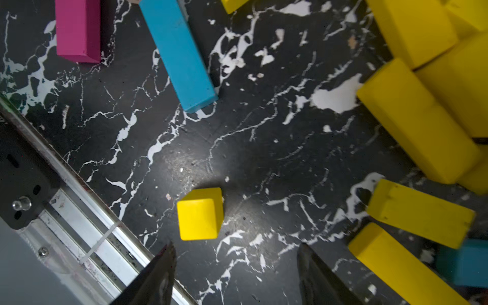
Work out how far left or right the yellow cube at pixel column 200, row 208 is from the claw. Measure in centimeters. Left by 2.8 centimeters.
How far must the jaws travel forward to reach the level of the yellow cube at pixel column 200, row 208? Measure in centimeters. 3.6 centimeters.
